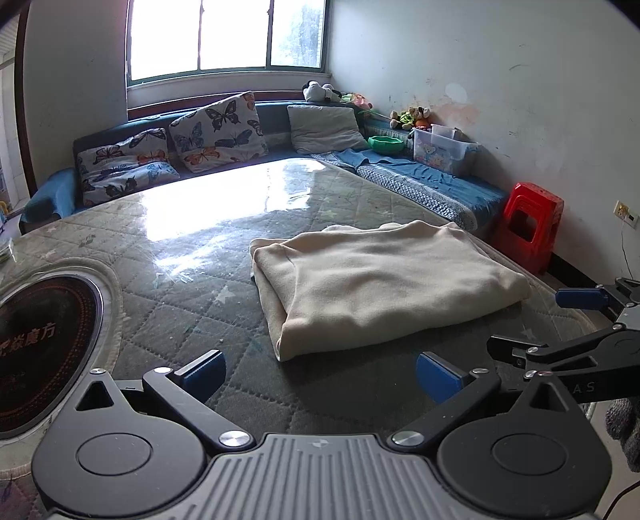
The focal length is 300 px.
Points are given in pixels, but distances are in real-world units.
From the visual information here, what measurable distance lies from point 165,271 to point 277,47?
10.628 ft

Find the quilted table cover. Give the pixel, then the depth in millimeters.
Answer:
(179, 248), 344 millimeters

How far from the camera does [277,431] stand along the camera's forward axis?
17.5cm

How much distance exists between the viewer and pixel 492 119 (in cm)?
160.1

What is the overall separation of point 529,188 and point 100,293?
1.83 meters

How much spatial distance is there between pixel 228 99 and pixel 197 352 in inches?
79.74

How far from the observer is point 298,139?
2.07m

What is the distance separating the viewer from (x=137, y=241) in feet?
1.17

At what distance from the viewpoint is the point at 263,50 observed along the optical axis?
2335 millimetres

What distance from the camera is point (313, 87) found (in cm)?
212.9

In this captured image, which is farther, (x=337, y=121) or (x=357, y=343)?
(x=337, y=121)

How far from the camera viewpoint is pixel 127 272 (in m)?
0.30

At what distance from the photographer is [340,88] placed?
273.7 centimetres

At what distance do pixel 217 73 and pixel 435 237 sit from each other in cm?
287.7

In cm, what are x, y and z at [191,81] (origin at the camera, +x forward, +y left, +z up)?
(205.9, 119.5, 183.2)

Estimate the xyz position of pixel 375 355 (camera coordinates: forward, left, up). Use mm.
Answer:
(231, -43, -58)

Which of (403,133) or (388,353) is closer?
(388,353)

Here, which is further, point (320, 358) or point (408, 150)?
point (408, 150)
